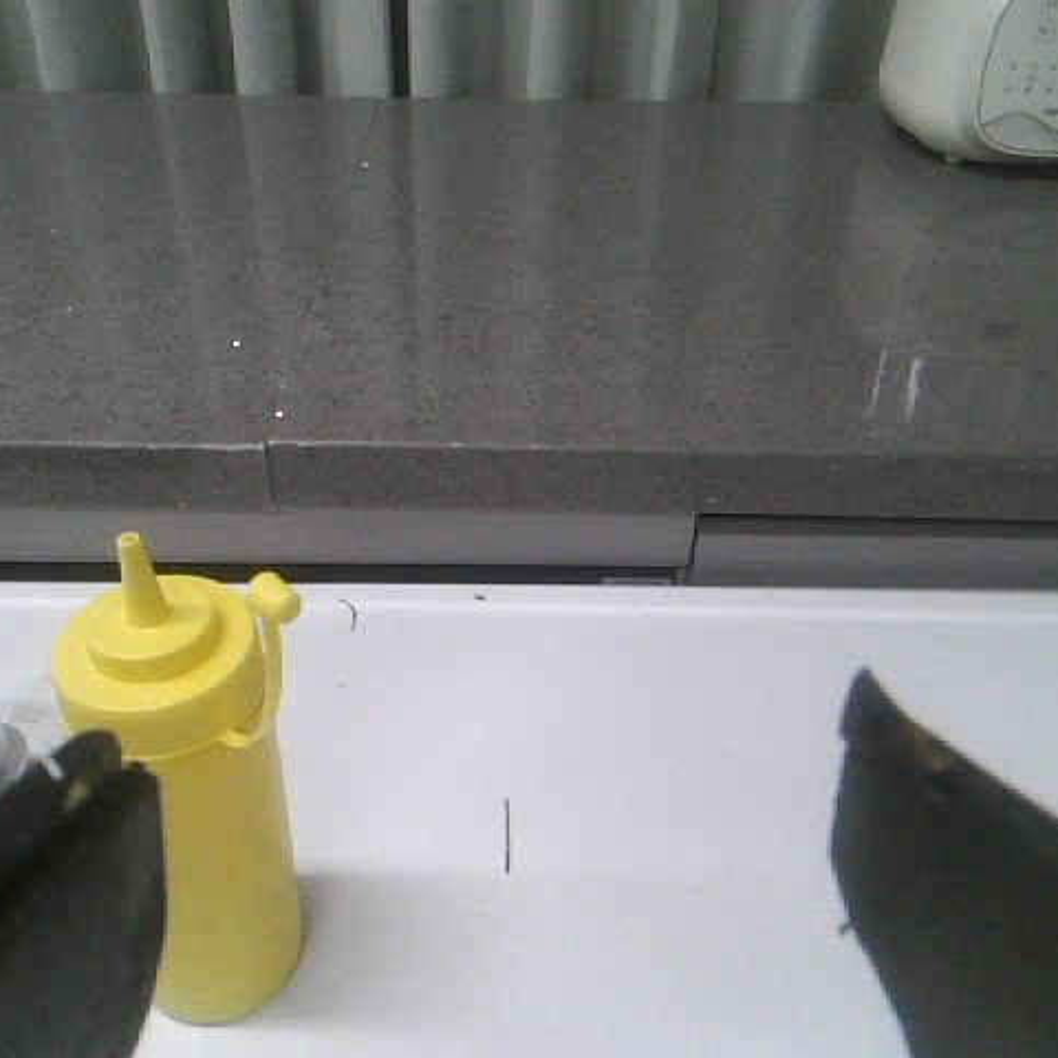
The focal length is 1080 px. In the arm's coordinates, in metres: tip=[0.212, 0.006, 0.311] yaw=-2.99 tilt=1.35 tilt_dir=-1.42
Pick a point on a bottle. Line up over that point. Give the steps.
Bottle: pixel (199, 816)
Going straight down, the gripper lands: below the picture
Offset right in the picture ≈ -0.091 m
Offset up in the picture ≈ 0.142 m
Picture right, in the arm's axes = (cos(yaw), sin(yaw)) = (cos(-2.99), sin(-2.99)) = (-0.989, -0.151)
Picture up, in the arm's axes = (-sin(yaw), cos(yaw)) = (0.151, -0.989)
Move = offset right × picture right + offset up × picture up = -0.091 × (-0.989, -0.151) + 0.142 × (0.151, -0.989) = (0.111, -0.127) m
New position = tip + move = (0.212, 0.006) + (0.111, -0.127) = (0.323, -0.121) m
Length of the move = √(0.111² + (-0.127)²) = 0.169 m
Lined up already (within 0.02 m)? 0.169 ≥ 0.02, so no
